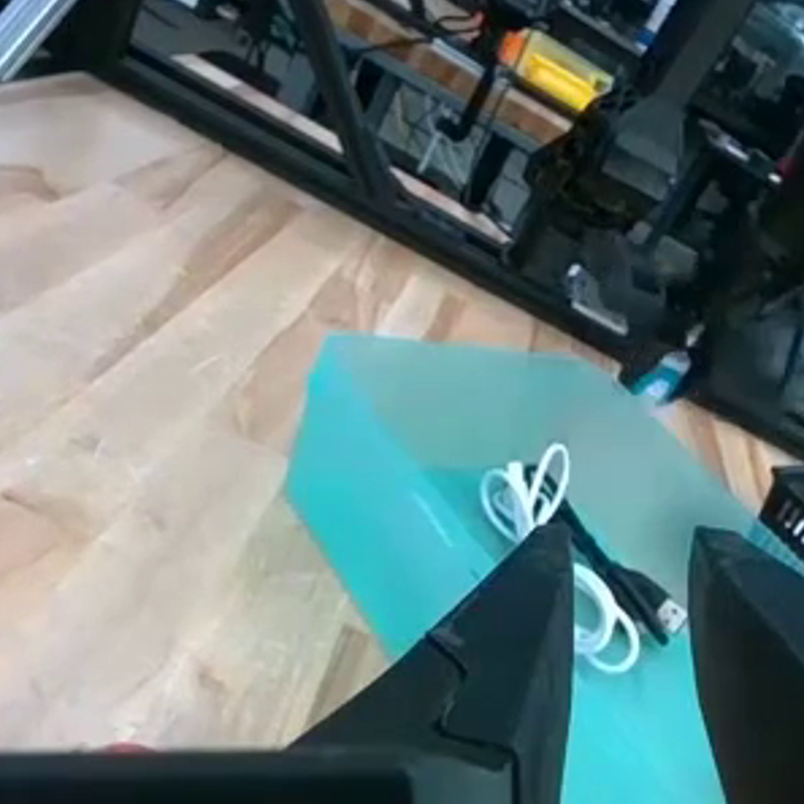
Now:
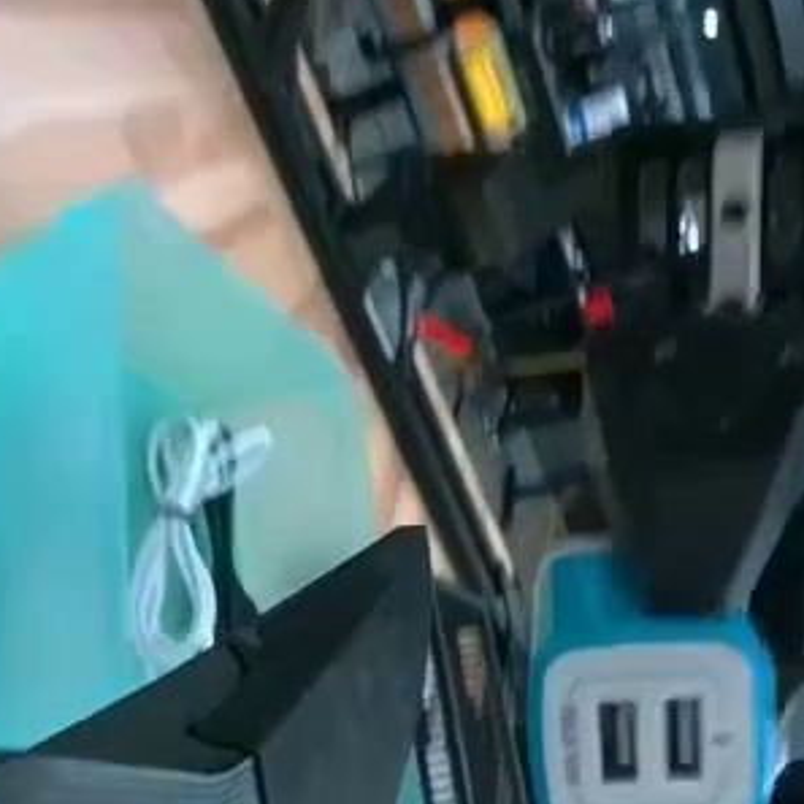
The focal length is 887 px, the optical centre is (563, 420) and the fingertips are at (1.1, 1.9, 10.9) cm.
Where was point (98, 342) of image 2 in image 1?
[395, 457]
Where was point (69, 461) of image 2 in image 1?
[424, 539]
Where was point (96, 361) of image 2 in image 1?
[402, 471]
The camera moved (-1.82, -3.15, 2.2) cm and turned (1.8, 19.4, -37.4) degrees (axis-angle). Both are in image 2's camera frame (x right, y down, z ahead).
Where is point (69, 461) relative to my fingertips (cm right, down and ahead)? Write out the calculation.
In image 1: (424, 539)
Lens distortion: small
Without the rotation = (424, 539) rotated by (-1.8, -19.4, 37.4) degrees = (45, 355)
Parallax in y = 355 − 461 = -106 px
Pixels from centre = 355 − 420 = -65 px
Depth = (focal length × move down − pixels from centre × move ahead) / parallax = (887 × (-3.15) − (-65) × 2.2) / (-106) = (-2794.05 − (-143)) / (-106) = -2651.05 / (-106) = 25.0 cm
Right of the camera ≈ -14.1 cm
Down from the camera ≈ 1.2 cm
From the fingertips = (right, down, depth) − fingertips = (-14.1, 1.2, 25.0) − (1.1, 1.9, 10.9) = (-15.2, -0.7, 14.1) cm
Is that point where the fingertips would close? no
